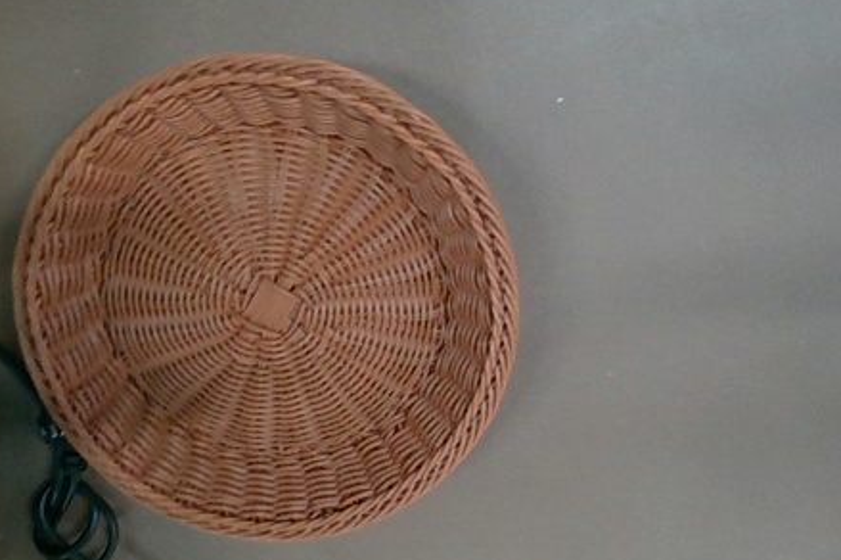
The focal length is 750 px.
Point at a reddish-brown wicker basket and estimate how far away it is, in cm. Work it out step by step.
Pixel: (267, 271)
Endpoints: (16, 297), (516, 297)
Apparent size = 516 - 16 = 500 px
Real size ≈ 28.7 cm
Distance from the camera = focal length × real size / apparent size = 750 × 28.7 / 500 = 43.0 cm
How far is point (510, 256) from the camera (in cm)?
41.4
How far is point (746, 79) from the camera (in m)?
0.431
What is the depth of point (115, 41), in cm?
43.2
